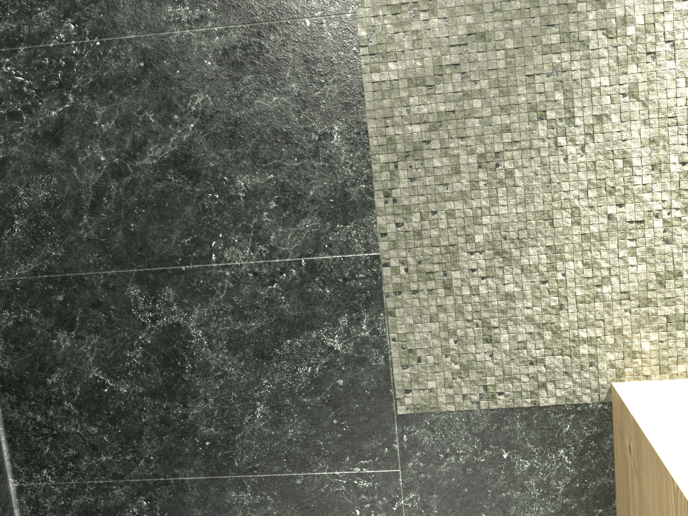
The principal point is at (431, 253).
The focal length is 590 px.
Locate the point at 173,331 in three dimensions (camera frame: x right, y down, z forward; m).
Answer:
(-0.64, 0.19, 1.46)

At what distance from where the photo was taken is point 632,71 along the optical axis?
1300 millimetres

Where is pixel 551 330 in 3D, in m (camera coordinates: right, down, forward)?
(0.28, 0.18, 1.40)

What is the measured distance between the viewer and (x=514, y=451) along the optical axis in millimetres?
1442

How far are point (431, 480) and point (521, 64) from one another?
1.02 meters

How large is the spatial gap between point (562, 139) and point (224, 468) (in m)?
1.17

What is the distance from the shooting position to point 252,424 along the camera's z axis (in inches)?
58.4

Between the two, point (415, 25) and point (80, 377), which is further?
point (80, 377)

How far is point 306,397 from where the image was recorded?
1462 mm

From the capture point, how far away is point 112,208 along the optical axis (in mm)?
1433

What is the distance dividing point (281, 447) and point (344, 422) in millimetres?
179

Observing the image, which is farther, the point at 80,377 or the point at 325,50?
the point at 80,377

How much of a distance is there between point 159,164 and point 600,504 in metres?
1.35

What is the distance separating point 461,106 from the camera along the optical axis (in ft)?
4.39

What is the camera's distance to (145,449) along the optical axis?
151cm

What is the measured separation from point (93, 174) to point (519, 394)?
116cm

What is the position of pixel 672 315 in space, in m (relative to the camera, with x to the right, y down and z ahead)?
(0.56, 0.14, 1.37)

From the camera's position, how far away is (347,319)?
143cm

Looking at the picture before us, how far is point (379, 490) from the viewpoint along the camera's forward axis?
1482 millimetres

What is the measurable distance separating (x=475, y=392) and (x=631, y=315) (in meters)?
0.41

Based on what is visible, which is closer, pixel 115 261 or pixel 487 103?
pixel 487 103
